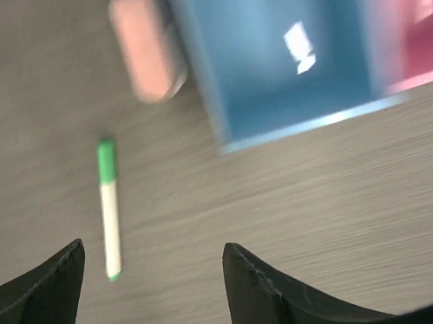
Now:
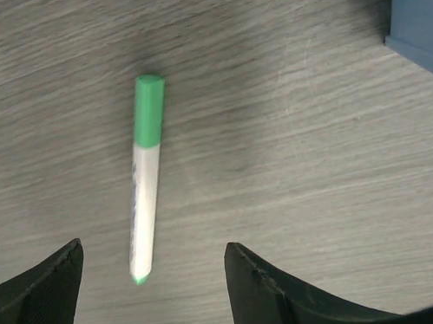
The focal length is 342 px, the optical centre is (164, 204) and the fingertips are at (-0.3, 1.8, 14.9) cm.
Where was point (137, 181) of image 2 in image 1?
[103, 206]
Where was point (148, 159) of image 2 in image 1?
[107, 192]
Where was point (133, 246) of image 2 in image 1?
[105, 252]
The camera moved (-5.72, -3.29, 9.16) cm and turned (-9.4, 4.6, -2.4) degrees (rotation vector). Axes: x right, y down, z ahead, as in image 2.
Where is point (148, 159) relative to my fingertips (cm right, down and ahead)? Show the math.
In image 1: (107, 192)
Lens distortion: small
Corrected for the turn = (107, 192) rotated by (9.4, -4.6, 2.4) degrees = (79, 131)
Shift in x = 79 - 148 = -69 px
Pixels from centre = 79 - 164 = -85 px
Depth = (focal length · move right - pixels from centre · move ahead) / shift = (342 · (-5.72) - (-85) · 9.16) / (-69) = (-1956.24 - (-778.6)) / (-69) = -1177.64 / (-69) = 17.1 cm
Right of the camera = (x - centre x) · depth / focal length = (148 - 164) · 17.1 / 342 = -0.8 cm
Down from the camera = (y - centre y) · depth / focal length = (159 - 204) · 17.1 / 342 = -2.3 cm
From the fingertips = (right, down, depth) - fingertips = (-0.8, -2.3, 17.1) - (-0.3, 1.8, 14.9) = (-0.5, -4.1, 2.2) cm
Is that point where the fingertips would close? no
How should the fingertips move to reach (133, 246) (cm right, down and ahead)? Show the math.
In image 1: (105, 252)
Lens distortion: small
Corrected for the turn = (105, 252) rotated by (9.4, -4.6, 2.4) degrees = (76, 193)
Shift in x = 76 - 133 = -57 px
Pixels from centre = 76 - 164 = -88 px
Depth = (focal length · move right - pixels from centre · move ahead) / shift = (342 · (-5.72) - (-88) · 9.16) / (-57) = (-1956.24 - (-806.08)) / (-57) = -1150.16 / (-57) = 20.2 cm
Right of the camera = (x - centre x) · depth / focal length = (133 - 164) · 20.2 / 342 = -1.8 cm
Down from the camera = (y - centre y) · depth / focal length = (246 - 204) · 20.2 / 342 = 2.5 cm
From the fingertips = (right, down, depth) - fingertips = (-1.8, 2.5, 20.2) - (-0.3, 1.8, 14.9) = (-1.5, 0.7, 5.3) cm
Is that point where the fingertips would close? no
